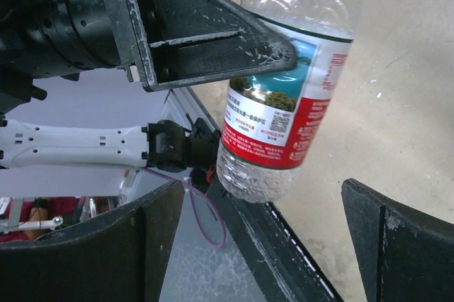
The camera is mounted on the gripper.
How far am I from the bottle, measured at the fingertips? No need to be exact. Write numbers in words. Two inches
